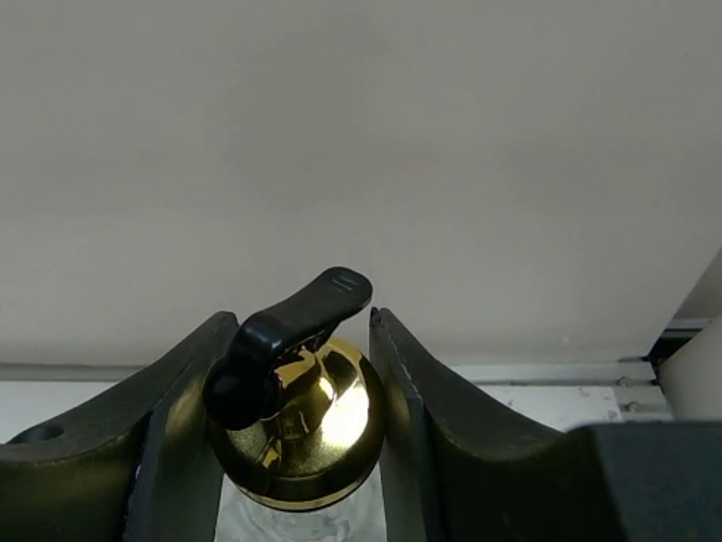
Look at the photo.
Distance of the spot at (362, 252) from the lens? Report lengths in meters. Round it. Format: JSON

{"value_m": 0.53}

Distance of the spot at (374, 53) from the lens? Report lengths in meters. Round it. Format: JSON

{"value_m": 0.38}

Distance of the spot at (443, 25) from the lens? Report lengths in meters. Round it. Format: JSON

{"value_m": 0.37}

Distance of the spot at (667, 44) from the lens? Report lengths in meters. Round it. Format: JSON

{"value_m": 0.39}

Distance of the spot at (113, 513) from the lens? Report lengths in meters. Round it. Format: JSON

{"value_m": 0.06}

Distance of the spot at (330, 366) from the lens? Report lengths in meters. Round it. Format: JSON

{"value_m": 0.12}

